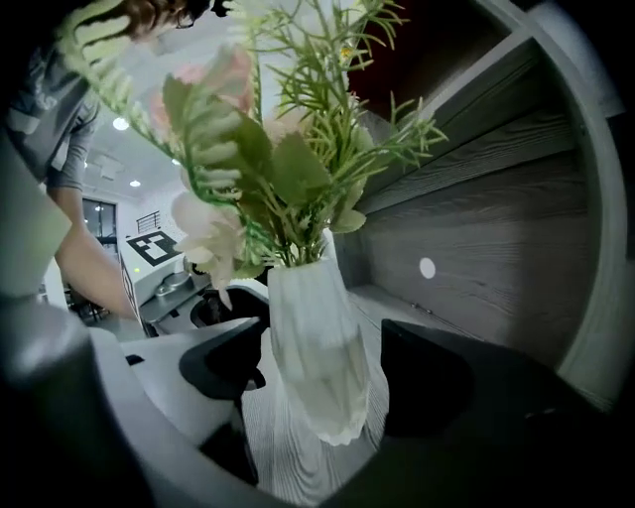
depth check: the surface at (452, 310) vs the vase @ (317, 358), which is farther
surface at (452, 310)
